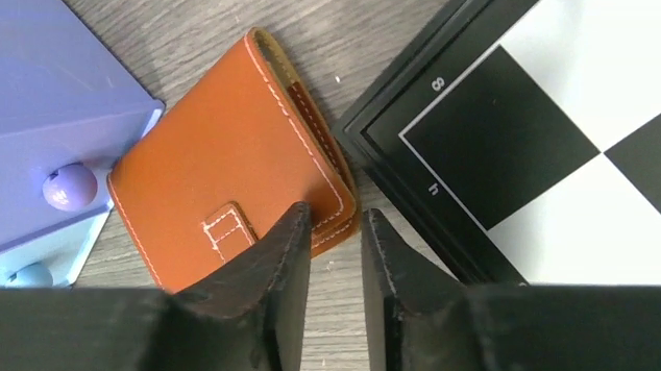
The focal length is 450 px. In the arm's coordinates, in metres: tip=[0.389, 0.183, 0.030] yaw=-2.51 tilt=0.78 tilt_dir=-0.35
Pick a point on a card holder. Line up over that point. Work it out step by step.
Card holder: pixel (239, 155)
Where the gripper would land: (335, 217)
Offset right in the image: about -0.036 m
Offset up in the image: about 0.017 m
Image right, in the arm's axes = (cos(yaw), sin(yaw)) = (cos(-2.51), sin(-2.51)) = (-0.807, -0.590)
Image up, in the arm's axes = (-sin(yaw), cos(yaw)) = (0.590, -0.807)
Move = offset right * image right + offset up * image up = -0.036 * (-0.807, -0.590) + 0.017 * (0.590, -0.807) = (0.039, 0.008) m
Goal = tip + move = (0.389, 0.183) + (0.039, 0.008) = (0.428, 0.191) m
Length of the move = sqrt(0.039^2 + 0.008^2) = 0.040 m
Lined up already (within 0.02 m)? 0.040 >= 0.02, so no
